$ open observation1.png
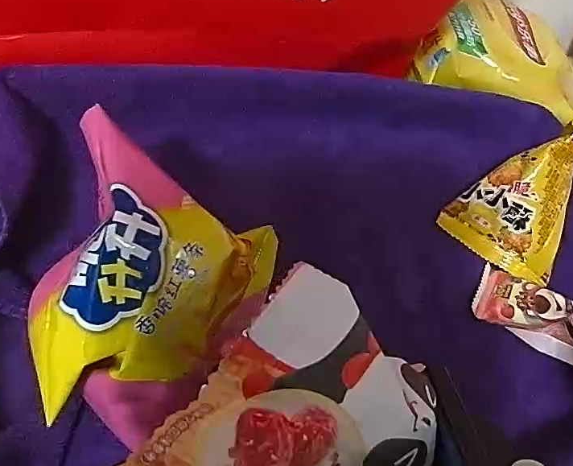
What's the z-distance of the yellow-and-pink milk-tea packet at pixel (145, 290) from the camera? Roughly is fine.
About 12 centimeters

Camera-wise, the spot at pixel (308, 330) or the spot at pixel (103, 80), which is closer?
The spot at pixel (308, 330)

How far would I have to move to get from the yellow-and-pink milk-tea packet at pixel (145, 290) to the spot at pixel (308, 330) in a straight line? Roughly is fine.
About 5 centimeters

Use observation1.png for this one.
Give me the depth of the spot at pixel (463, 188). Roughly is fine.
About 27 centimeters

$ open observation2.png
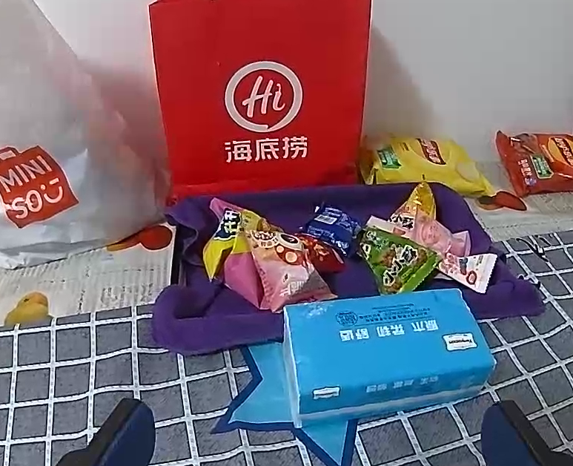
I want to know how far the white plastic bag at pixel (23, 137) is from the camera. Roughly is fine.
About 40 centimeters

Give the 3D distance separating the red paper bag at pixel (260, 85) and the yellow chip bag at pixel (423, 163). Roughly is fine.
About 25 centimeters

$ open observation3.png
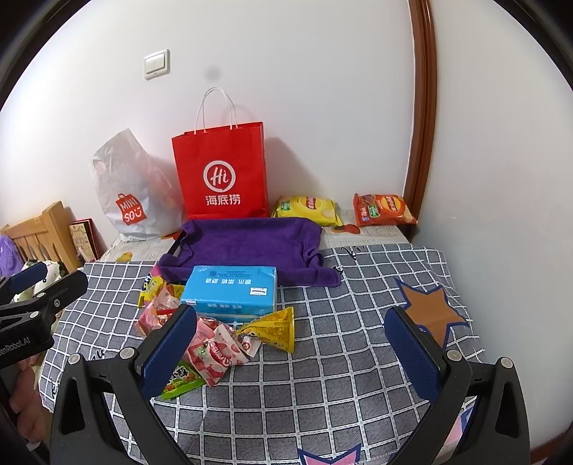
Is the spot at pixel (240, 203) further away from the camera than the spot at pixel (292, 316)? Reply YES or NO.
YES

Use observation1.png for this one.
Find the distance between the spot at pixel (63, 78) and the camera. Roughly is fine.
About 19 centimeters

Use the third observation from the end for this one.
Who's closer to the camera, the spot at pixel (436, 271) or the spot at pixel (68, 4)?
The spot at pixel (68, 4)

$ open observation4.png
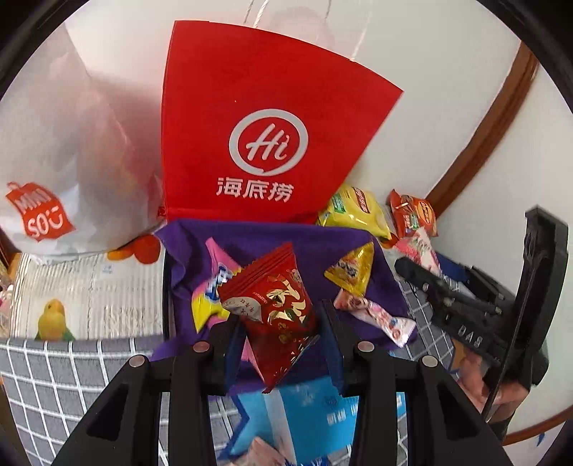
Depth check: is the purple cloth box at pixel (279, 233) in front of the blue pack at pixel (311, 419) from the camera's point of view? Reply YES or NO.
NO

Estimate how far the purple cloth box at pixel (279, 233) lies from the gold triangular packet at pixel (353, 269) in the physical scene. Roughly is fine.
About 12 centimeters

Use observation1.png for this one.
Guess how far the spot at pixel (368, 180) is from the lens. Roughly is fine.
About 25 centimeters

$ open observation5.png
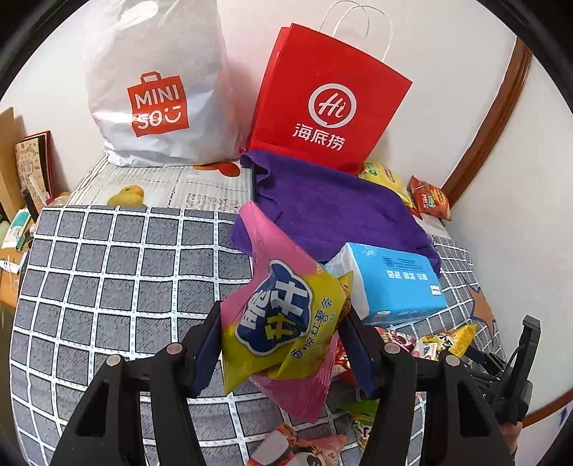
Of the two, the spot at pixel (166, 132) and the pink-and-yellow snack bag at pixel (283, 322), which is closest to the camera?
The pink-and-yellow snack bag at pixel (283, 322)

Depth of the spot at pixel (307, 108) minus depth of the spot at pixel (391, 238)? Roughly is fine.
About -6 centimeters

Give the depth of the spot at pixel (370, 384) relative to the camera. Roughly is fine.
About 6 centimeters

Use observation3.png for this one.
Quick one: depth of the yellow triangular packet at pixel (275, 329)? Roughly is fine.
About 30 centimeters

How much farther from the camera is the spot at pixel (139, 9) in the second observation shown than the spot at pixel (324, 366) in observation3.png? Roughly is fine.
23 centimeters

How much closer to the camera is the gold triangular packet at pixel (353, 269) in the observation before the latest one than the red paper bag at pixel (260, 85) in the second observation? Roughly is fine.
16 centimeters

